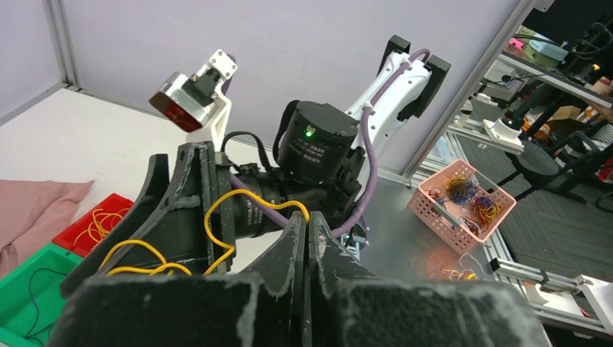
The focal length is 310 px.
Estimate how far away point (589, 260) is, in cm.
244.3
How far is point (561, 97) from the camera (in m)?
2.595
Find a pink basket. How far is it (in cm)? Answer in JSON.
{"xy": [443, 222], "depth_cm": 81.0}
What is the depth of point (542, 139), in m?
3.362
